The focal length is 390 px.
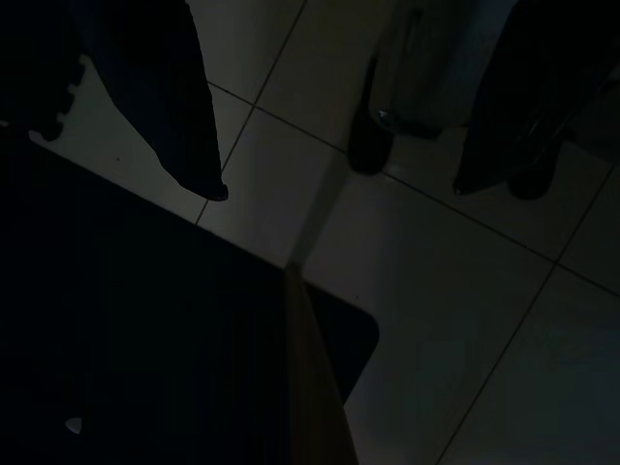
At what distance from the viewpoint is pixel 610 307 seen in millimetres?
642

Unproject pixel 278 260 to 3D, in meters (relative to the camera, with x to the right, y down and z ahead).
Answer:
(-0.054, 0.039, 0.681)

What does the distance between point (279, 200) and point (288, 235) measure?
6.4 centimetres

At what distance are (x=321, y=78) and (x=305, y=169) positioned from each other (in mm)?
152

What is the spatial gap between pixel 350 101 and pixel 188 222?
354mm

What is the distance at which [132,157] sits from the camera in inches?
26.90

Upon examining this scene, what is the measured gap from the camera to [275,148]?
66.2 cm

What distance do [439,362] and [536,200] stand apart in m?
0.326

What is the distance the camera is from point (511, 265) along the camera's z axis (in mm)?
650

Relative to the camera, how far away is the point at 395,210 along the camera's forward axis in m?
0.655

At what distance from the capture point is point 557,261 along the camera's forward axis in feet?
2.107

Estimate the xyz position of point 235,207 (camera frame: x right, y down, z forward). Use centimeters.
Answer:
(-12.9, -5.3, 67.8)

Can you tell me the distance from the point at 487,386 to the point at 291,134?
56.8 centimetres

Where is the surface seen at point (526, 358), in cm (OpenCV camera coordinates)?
(38.4, 21.4, 66.9)

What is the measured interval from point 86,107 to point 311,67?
40.6cm

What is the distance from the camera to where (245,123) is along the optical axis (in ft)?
2.171

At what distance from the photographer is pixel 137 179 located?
0.687 metres

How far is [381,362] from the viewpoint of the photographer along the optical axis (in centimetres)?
69.0
